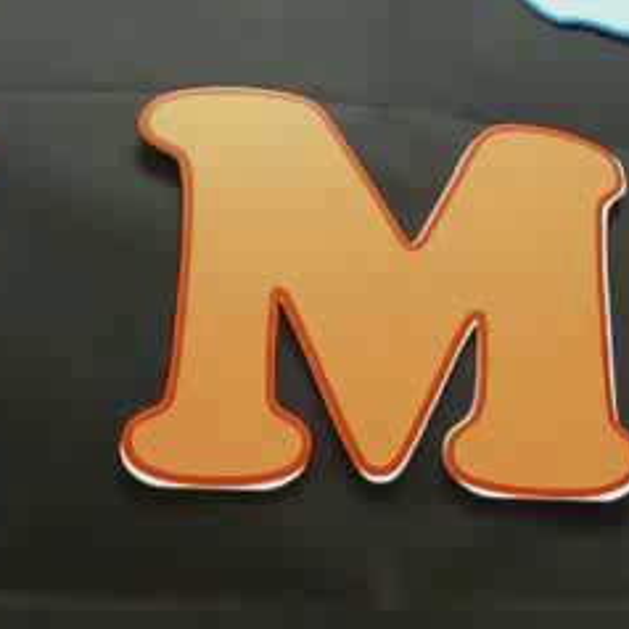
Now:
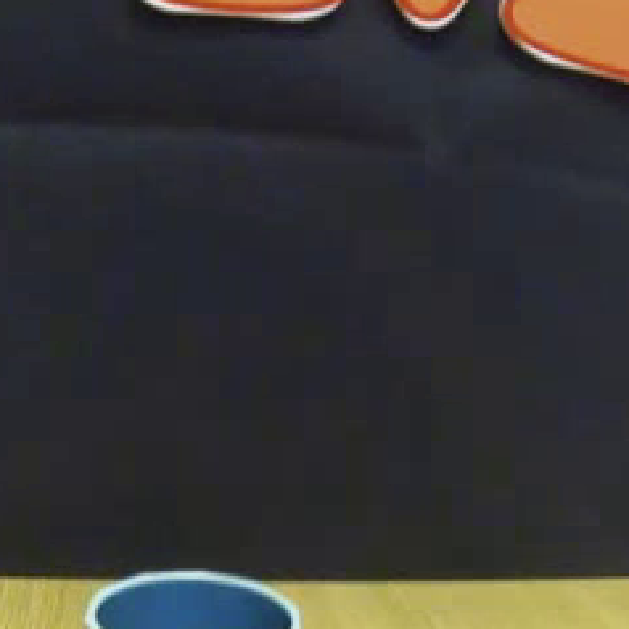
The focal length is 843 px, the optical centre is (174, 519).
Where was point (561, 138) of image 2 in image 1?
[503, 563]
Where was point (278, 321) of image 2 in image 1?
out of view
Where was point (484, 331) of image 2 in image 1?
out of view
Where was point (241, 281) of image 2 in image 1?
out of view
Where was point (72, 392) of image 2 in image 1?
out of view
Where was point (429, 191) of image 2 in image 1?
out of view
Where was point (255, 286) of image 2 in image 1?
out of view
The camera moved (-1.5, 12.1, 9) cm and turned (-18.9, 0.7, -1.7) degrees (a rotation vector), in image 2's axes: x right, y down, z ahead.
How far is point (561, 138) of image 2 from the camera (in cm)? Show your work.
Match in image 1: (503, 563)
Lens distortion: too large to triangulate
Depth: about 41.0 cm
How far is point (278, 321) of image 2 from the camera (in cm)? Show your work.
Match in image 1: out of view, so can't triangulate
Depth: about 46.6 cm
